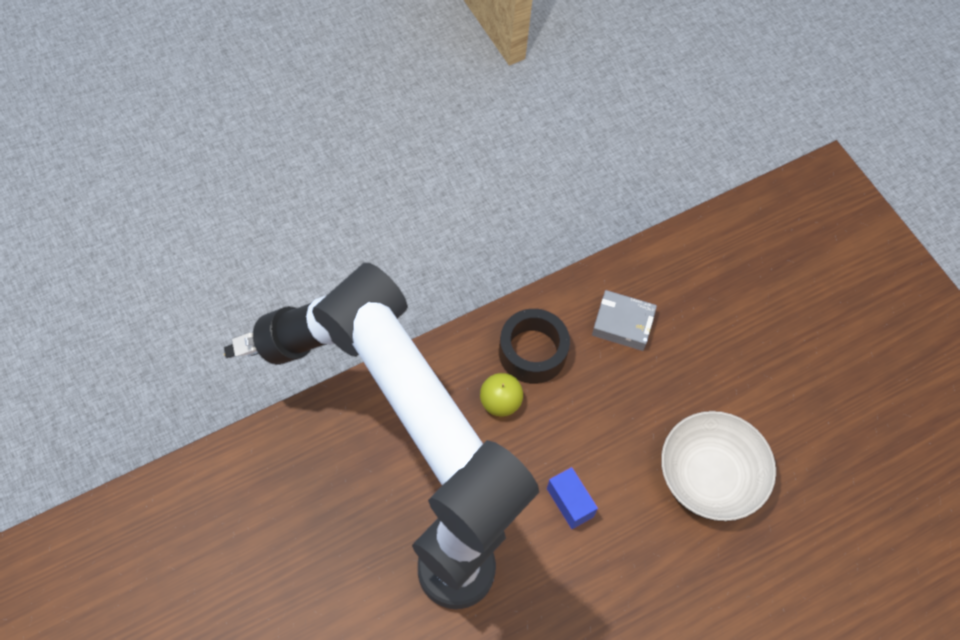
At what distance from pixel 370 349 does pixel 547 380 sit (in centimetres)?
44.5

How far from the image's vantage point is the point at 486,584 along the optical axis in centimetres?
159.0

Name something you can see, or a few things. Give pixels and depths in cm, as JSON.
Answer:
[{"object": "block", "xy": [571, 498], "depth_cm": 164.3}]

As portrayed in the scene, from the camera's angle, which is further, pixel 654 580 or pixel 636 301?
pixel 636 301

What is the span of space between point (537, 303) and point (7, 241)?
1.661 m

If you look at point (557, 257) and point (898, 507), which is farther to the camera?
point (557, 257)

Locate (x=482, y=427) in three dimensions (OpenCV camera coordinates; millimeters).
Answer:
(4, 163, 1732)

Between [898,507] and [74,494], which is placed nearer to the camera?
[898,507]

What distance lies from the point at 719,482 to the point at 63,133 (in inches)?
82.87

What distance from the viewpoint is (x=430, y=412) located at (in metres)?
1.311

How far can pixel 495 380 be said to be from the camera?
170.6cm

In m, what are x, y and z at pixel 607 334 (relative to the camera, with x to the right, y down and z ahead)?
(0.200, 0.023, 1.790)

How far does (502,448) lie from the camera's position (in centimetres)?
124.9

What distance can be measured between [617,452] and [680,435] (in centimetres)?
9.8

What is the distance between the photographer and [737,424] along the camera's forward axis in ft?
5.624

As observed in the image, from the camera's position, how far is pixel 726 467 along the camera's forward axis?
171.6 cm

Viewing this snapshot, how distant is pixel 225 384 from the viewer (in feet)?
8.940

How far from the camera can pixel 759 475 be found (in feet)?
5.558
